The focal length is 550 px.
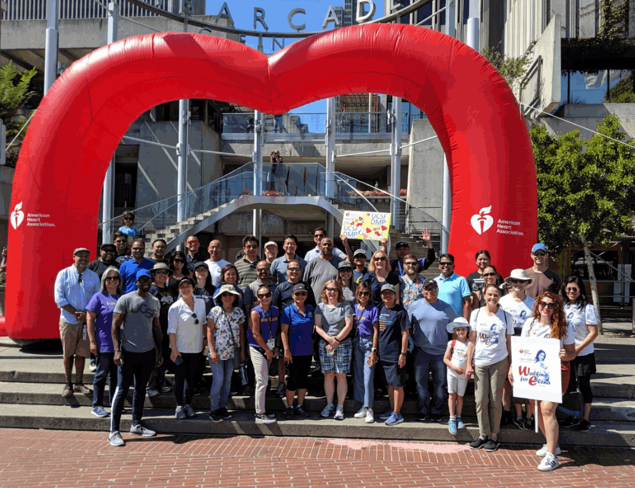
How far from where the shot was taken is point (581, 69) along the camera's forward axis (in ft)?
75.4

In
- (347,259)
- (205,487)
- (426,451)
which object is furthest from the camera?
(347,259)

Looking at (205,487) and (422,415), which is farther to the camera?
(422,415)

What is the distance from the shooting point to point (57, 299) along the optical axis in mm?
7188

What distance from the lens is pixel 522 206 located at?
7828mm

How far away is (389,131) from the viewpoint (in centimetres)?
2564

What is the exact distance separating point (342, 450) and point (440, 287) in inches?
89.1

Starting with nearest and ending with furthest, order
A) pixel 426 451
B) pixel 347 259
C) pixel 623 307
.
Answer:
1. pixel 426 451
2. pixel 347 259
3. pixel 623 307

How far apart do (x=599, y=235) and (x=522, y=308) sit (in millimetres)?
10257

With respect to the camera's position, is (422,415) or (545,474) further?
(422,415)

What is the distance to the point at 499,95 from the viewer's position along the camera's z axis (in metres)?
7.98

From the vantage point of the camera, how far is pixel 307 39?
8453 mm

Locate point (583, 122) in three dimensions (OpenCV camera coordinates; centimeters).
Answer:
(1027, -470, 2123)

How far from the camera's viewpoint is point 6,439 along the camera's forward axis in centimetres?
625

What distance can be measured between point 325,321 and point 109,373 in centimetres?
261

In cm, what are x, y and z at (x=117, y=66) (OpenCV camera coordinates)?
(-313, -278, 858)

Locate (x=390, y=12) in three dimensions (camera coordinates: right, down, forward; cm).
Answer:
(208, -664, 1574)

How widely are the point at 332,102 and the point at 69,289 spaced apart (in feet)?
53.0

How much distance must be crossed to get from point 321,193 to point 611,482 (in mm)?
12784

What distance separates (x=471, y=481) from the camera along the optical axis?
5121 mm

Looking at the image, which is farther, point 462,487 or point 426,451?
point 426,451

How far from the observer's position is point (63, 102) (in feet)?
28.4

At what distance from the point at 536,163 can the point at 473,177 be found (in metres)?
8.95
